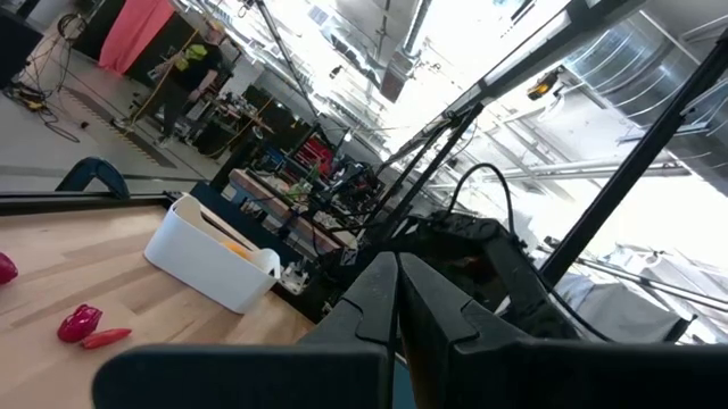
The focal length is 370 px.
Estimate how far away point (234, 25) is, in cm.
476.6
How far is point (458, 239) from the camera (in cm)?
55.3
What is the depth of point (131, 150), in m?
3.66
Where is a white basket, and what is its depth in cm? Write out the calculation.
Location: (185, 250)
Edges: (163, 224), (265, 292)
Apparent size = sqrt((265 - 163)**2 + (292 - 224)**2) = 123 px
True size ~ 17.8 cm
Distance = focal length * true size / apparent size = 370 * 17.8 / 123 = 53.5 cm
